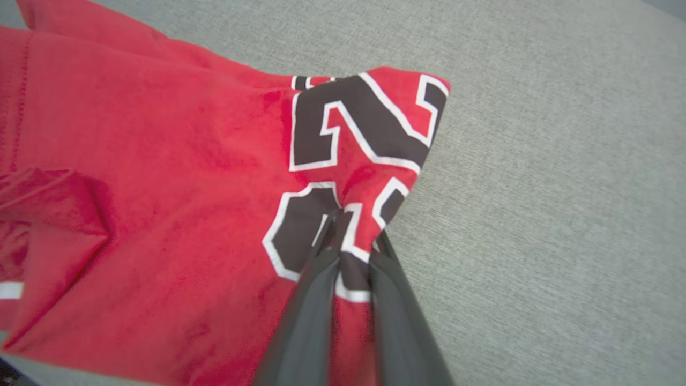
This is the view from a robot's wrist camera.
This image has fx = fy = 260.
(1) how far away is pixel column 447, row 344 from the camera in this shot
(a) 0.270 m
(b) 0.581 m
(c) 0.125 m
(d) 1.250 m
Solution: c
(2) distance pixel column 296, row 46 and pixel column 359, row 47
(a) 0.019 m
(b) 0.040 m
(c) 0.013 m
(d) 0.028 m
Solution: b
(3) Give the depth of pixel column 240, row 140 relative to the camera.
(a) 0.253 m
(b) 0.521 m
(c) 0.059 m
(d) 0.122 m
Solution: d
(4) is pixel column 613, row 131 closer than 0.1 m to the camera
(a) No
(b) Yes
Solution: a
